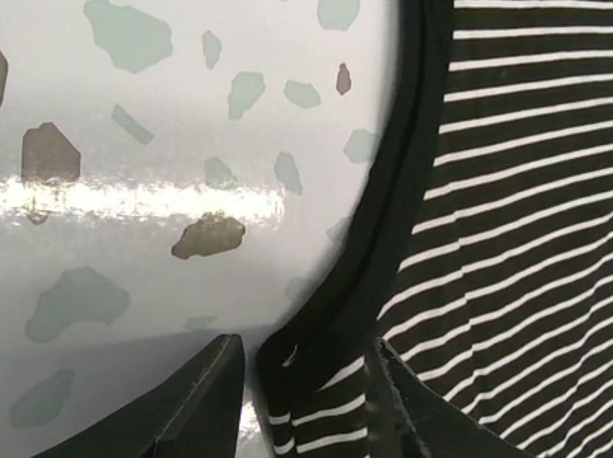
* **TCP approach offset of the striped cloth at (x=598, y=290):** 7.2 centimeters
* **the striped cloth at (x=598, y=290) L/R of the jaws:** right
